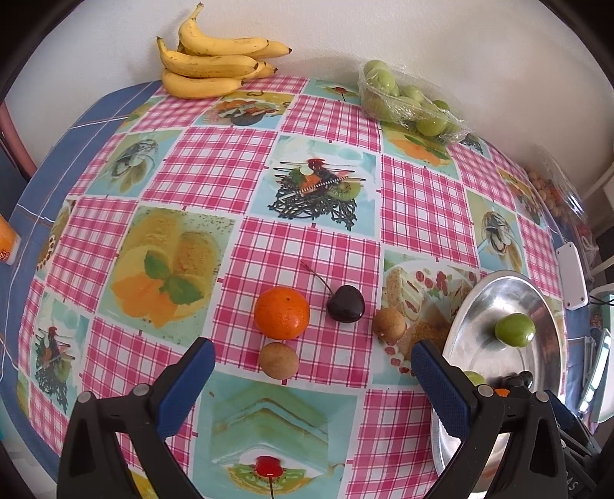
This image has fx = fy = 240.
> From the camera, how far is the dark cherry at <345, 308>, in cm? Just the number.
16.2
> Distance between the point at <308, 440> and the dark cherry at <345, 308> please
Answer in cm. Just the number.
10.3
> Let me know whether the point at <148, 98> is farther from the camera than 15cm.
yes
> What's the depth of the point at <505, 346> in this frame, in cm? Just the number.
18.3
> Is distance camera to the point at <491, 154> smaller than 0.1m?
no
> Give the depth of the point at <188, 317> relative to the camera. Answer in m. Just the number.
0.162
